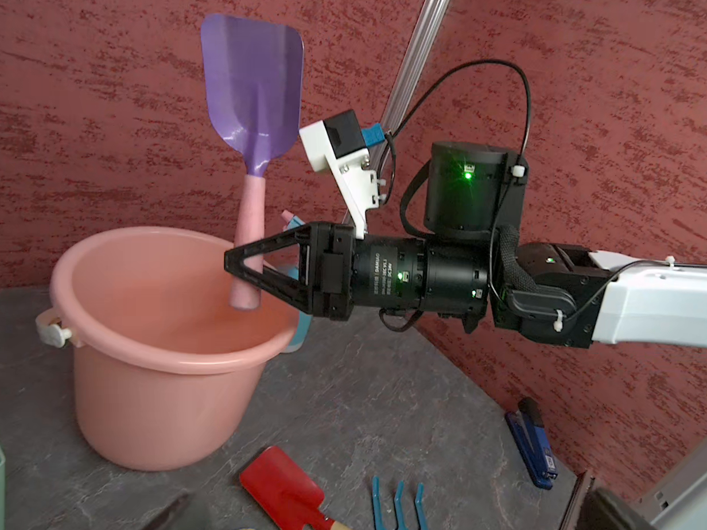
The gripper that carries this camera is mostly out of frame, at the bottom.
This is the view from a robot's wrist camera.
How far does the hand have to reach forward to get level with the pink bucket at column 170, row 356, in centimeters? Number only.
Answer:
19.1
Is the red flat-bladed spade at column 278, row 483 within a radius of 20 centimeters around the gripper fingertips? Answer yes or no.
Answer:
No
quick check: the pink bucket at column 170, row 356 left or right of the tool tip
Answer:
left
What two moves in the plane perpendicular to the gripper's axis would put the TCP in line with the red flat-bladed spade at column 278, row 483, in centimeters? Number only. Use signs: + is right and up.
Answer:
(-13.6, -30.9)
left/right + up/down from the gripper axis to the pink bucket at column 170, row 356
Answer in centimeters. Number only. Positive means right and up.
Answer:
(-17.7, -9.5)
